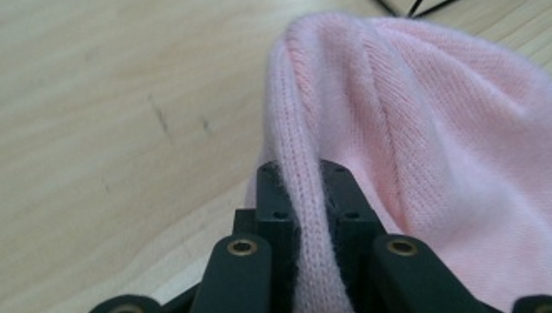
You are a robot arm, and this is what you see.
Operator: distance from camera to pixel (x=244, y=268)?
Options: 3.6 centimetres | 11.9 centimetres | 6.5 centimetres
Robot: 6.5 centimetres
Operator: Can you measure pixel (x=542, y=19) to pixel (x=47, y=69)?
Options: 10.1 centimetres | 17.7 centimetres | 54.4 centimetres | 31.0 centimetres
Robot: 31.0 centimetres
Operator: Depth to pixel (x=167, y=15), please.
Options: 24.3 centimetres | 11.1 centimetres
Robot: 24.3 centimetres
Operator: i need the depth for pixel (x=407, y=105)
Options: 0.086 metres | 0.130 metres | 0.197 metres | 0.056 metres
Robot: 0.130 metres
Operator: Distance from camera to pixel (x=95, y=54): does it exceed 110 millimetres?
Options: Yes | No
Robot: Yes
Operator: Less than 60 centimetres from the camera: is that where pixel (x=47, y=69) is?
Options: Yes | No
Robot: Yes
